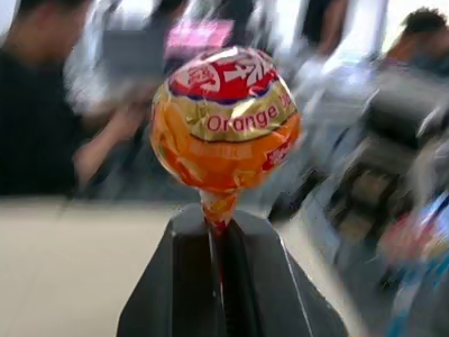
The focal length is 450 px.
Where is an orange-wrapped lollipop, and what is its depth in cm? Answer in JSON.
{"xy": [225, 119], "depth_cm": 7.7}
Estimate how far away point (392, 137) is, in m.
0.316
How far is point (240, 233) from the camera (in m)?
0.083
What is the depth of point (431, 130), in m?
0.305
